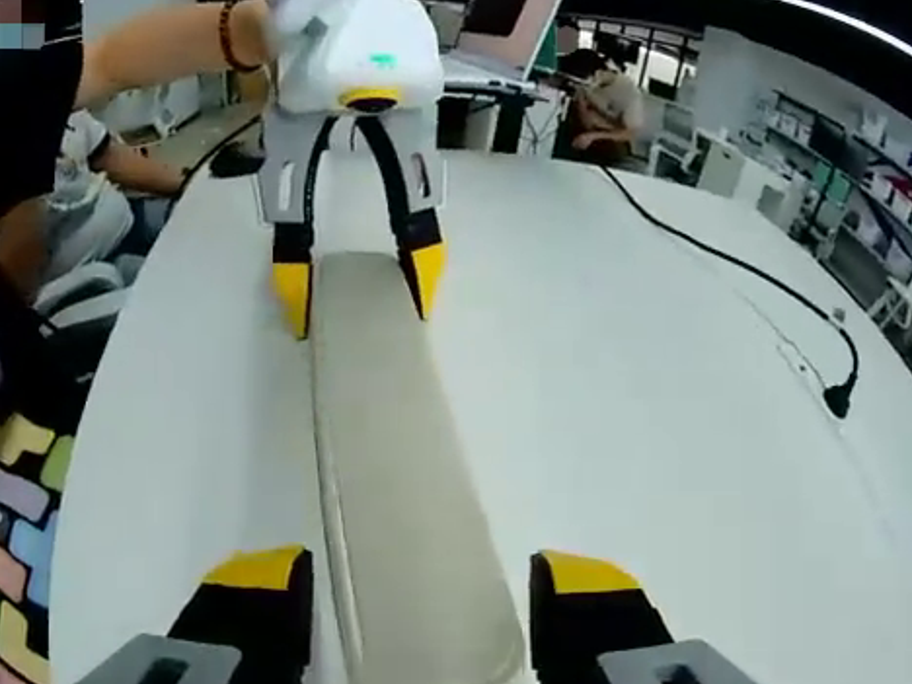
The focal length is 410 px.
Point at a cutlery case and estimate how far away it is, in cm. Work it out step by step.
Location: (400, 488)
Endpoints: (325, 493), (467, 472)
Size in the image = √((467 - 325)² + (493 - 472)²) = 144 px
Actual size ≈ 5.1 cm
Depth = focal length × actual size / size in the image = 410 × 5.1 / 144 = 14.5 cm
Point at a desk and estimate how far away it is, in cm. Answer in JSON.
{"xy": [663, 410], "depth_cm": 22.9}
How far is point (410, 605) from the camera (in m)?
0.107
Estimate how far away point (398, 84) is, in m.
0.139
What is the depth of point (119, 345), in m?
0.220
